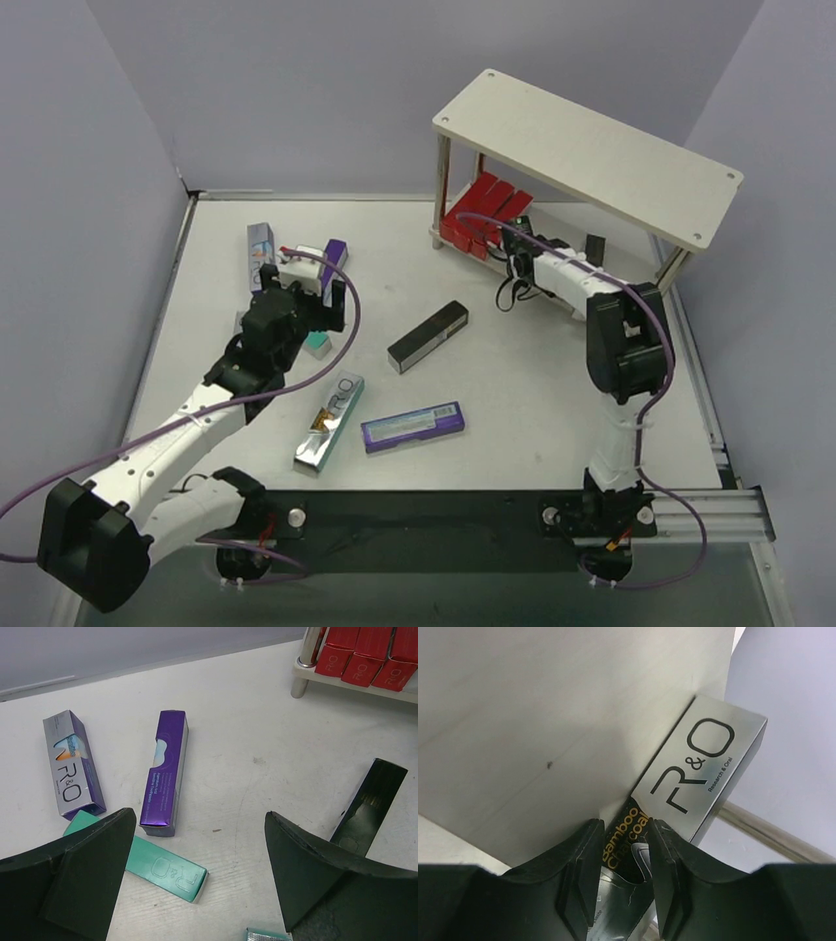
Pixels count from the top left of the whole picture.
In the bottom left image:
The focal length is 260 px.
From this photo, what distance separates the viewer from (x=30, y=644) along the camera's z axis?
474 mm

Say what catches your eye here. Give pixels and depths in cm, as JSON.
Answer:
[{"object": "silver-and-purple carton", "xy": [72, 766], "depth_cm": 37.5}, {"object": "plain purple carton", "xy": [165, 776], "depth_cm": 34.8}, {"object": "teal carton", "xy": [157, 866], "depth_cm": 29.7}]

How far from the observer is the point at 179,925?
31.0 centimetres

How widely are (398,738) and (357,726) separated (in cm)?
6.2

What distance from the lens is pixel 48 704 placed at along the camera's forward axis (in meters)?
0.493

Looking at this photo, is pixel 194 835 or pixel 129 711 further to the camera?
pixel 129 711

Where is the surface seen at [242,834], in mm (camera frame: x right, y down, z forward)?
(48, 66, 354)

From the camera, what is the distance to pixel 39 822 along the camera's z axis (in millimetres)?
384

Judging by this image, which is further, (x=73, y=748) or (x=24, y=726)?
(x=24, y=726)

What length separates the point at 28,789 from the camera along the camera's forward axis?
41.2cm

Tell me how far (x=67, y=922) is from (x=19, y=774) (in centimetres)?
44.3

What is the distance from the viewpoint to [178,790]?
1.211 ft

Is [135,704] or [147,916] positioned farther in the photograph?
[135,704]

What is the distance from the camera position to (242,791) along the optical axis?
0.383 metres

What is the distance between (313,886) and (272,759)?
0.336 metres

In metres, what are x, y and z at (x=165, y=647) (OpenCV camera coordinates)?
(-0.087, -0.289, 0.529)

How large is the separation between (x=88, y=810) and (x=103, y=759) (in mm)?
103

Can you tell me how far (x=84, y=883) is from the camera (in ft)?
0.300
